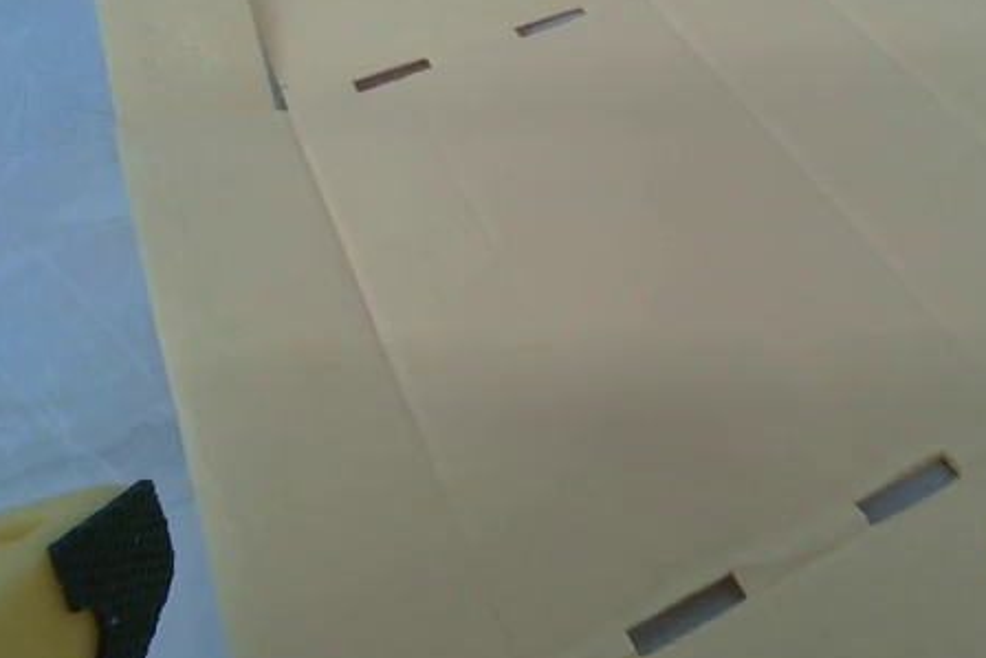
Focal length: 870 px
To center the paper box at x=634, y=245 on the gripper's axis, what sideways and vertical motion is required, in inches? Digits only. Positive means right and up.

(0.4, -0.8)

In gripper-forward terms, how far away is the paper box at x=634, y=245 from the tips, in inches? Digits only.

3.9

